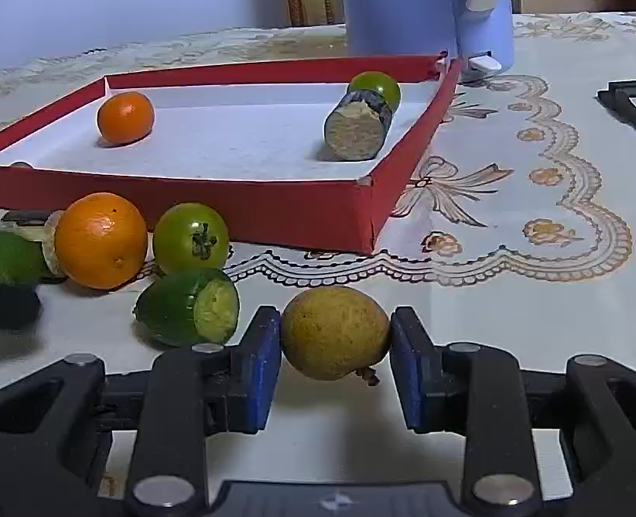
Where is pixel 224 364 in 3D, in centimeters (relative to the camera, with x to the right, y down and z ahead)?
(-1.7, 1.9, 10.3)

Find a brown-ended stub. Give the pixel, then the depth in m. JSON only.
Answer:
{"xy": [357, 131], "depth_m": 0.318}

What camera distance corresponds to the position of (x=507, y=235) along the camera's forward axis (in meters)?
0.249

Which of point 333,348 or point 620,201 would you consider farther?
point 620,201

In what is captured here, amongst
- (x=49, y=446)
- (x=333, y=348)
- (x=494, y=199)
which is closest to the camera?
(x=49, y=446)

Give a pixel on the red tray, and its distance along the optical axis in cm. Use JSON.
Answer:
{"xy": [265, 205], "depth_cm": 25.2}

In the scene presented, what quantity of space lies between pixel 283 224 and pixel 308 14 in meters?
0.799

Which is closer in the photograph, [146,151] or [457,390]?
[457,390]

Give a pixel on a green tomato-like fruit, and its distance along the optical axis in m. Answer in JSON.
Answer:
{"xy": [191, 237], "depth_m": 0.237}

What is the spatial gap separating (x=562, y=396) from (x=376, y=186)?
163 mm

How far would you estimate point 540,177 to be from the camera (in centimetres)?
28.7

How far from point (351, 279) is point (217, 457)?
0.099 m

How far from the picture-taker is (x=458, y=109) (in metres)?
0.384

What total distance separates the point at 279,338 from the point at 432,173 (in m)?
0.198

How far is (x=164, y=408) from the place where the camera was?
0.079 meters

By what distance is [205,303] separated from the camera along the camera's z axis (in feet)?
0.666

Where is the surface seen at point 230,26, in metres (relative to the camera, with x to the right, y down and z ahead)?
(-0.175, -0.449, 1.059)

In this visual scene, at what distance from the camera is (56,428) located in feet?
0.230

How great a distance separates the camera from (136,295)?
0.253 meters

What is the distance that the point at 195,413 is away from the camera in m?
0.078

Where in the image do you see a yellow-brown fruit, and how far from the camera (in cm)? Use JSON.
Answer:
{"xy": [336, 333], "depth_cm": 13.1}
